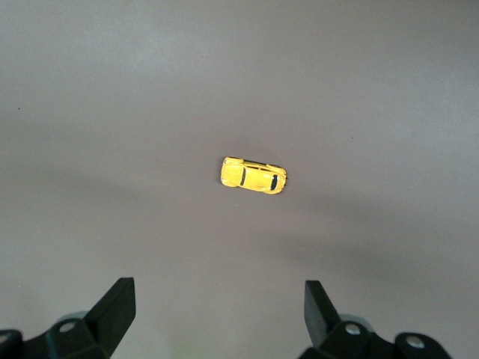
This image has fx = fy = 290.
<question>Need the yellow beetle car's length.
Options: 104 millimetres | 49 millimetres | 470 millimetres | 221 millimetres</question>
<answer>104 millimetres</answer>
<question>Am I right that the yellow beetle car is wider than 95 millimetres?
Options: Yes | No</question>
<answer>No</answer>
